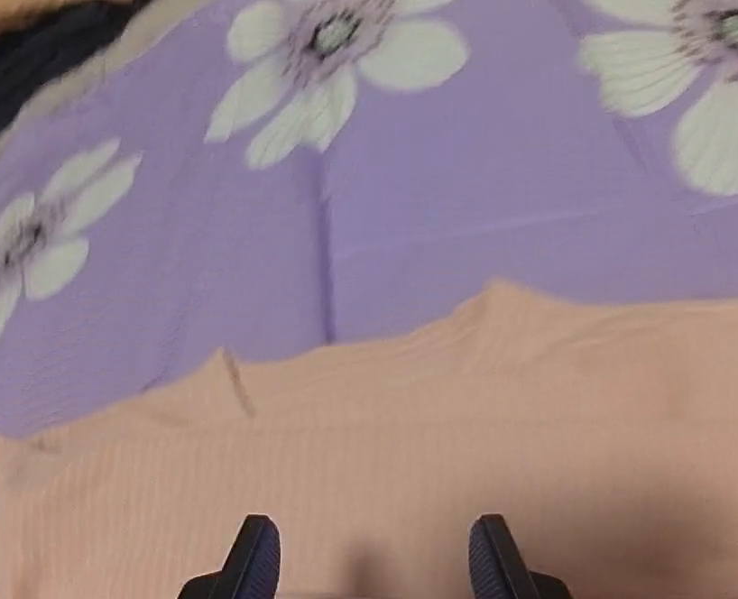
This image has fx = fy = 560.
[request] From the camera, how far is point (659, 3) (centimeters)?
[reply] Depth: 30.0 centimeters.
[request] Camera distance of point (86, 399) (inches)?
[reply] It's about 11.0 inches away.
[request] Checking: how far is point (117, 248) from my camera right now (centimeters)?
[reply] 36.8 centimeters, roughly.
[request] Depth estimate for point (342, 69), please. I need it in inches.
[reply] Close to 15.1 inches.
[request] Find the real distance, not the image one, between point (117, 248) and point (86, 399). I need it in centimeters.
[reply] Straight line: 12.8 centimeters.
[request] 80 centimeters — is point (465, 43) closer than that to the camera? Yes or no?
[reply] yes
